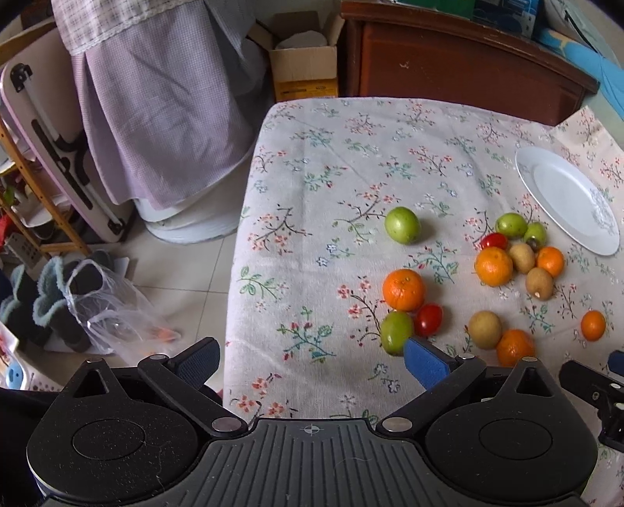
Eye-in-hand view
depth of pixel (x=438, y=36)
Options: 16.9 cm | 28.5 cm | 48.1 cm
28.5 cm

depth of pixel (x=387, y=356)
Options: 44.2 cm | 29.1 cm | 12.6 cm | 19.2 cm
19.2 cm

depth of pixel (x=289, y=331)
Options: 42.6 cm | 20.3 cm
20.3 cm

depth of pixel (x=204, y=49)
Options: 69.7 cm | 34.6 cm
34.6 cm

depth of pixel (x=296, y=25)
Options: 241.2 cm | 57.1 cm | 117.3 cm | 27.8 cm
57.1 cm

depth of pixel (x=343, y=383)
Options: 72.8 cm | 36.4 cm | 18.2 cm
18.2 cm

